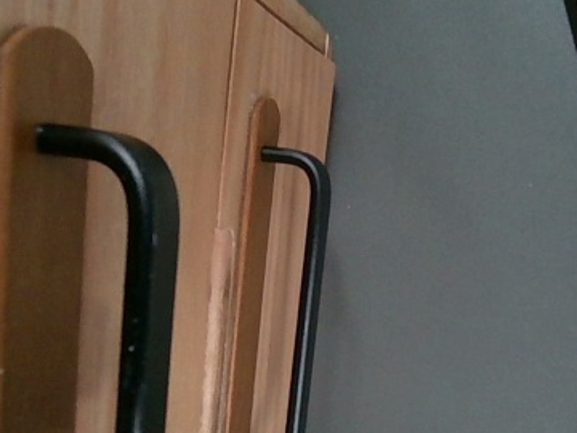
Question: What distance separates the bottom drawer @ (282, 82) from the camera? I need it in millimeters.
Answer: Somewhere near 302 millimeters.

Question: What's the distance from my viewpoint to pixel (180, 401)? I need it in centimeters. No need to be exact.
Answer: I'd estimate 23 centimeters.

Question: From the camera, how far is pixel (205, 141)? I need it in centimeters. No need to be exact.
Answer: Looks like 23 centimeters.

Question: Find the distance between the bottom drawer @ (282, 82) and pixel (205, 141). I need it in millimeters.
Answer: The distance is about 85 millimeters.

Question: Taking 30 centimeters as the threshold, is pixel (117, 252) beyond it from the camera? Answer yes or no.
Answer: No

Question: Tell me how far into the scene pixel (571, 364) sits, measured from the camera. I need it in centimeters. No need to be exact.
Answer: Pixel (571, 364) sits about 36 centimeters away.

